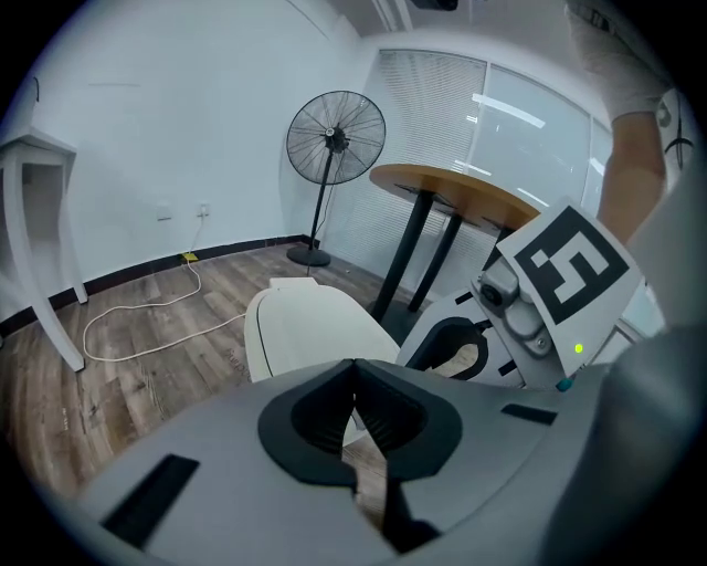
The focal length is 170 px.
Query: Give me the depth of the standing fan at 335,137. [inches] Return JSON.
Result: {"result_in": 41.4}
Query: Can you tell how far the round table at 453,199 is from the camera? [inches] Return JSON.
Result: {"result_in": 20.7}
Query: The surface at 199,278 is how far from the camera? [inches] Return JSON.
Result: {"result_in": 32.9}
